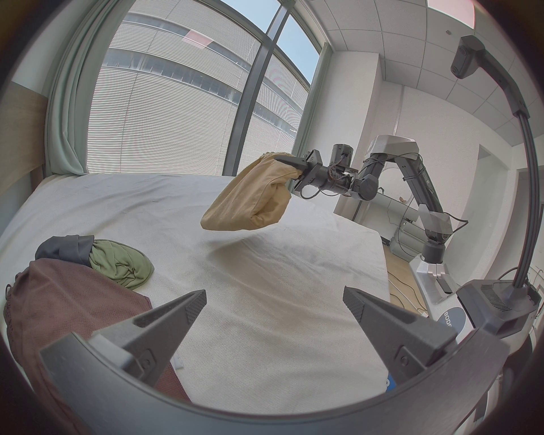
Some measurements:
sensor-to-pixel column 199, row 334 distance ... 0.173 m.
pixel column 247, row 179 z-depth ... 0.307 m.
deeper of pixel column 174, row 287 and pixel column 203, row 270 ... Pixel column 203, row 270.
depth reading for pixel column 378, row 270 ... 0.500 m.
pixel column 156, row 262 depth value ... 0.260 m.
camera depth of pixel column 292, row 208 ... 0.938 m.
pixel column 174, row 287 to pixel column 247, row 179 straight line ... 0.261 m.
